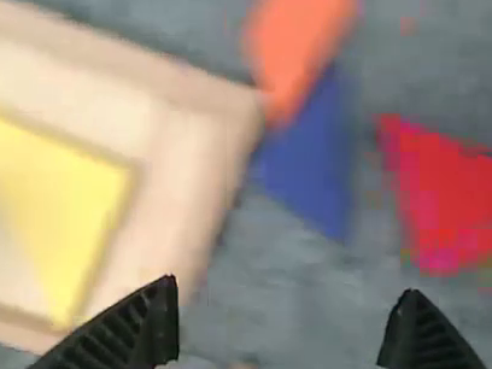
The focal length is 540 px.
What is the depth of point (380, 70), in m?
0.195
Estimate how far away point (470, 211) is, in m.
0.203
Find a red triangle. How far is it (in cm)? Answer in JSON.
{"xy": [468, 204], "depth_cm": 20.2}
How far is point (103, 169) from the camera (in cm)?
19.8
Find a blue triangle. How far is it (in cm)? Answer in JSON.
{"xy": [309, 156], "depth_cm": 19.5}
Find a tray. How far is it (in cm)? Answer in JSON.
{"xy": [208, 151], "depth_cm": 20.1}
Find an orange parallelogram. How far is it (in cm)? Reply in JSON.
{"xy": [304, 10], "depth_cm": 18.4}
